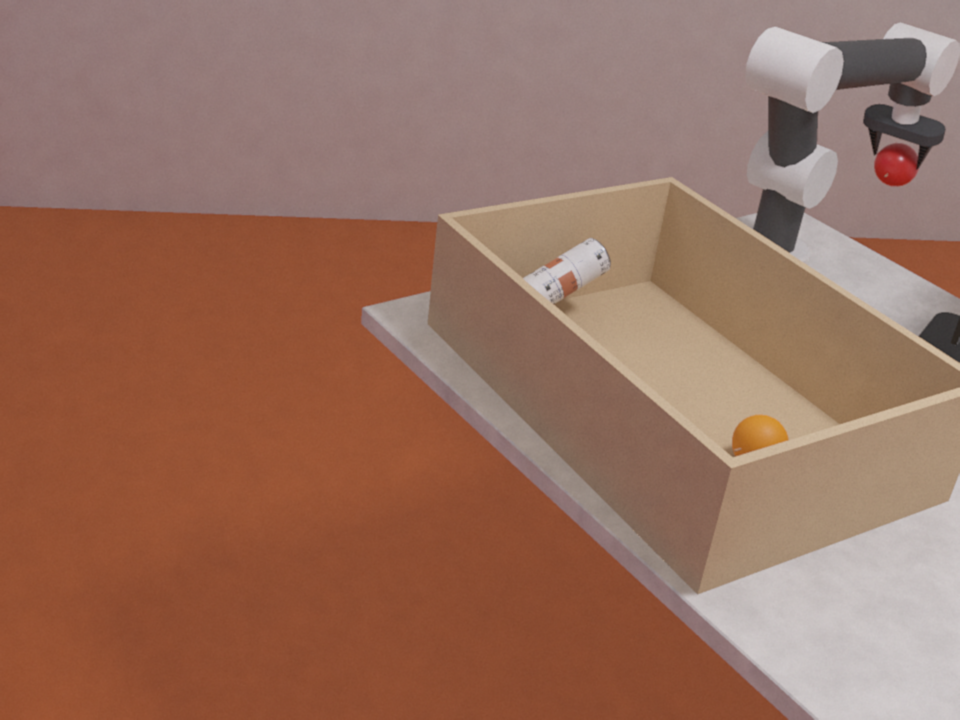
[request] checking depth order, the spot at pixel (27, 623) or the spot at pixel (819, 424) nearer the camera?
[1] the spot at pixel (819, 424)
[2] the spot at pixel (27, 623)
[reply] [1] the spot at pixel (819, 424)
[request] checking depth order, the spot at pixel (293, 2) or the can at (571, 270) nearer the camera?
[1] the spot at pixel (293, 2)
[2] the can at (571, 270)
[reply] [2] the can at (571, 270)
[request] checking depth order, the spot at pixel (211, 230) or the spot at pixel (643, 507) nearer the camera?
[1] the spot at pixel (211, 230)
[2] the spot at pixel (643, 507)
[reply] [2] the spot at pixel (643, 507)
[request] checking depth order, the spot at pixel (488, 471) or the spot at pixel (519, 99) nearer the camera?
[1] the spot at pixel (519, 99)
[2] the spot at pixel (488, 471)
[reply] [2] the spot at pixel (488, 471)
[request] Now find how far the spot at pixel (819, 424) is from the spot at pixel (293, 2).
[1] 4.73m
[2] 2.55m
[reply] [2] 2.55m
